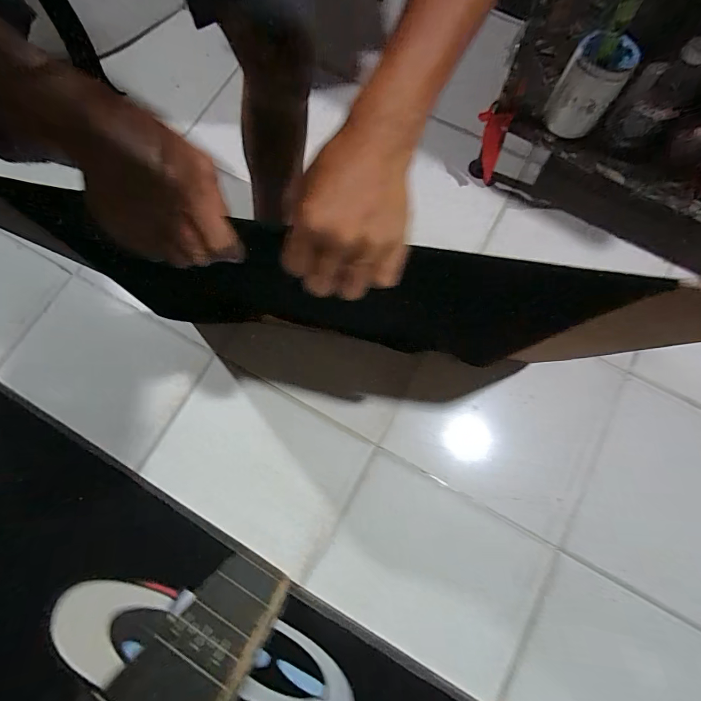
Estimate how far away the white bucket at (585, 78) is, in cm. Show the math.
Edges: (624, 34), (560, 138)
Actual span ≈ 22.3 cm
Span in the image = √((624 − 560)² + (138 − 34)²) = 122 px
Focal length ≈ 390 px
Distance from the camera = focal length × actual span / span in the image = 390 × 22.3 / 122 = 71.3 cm
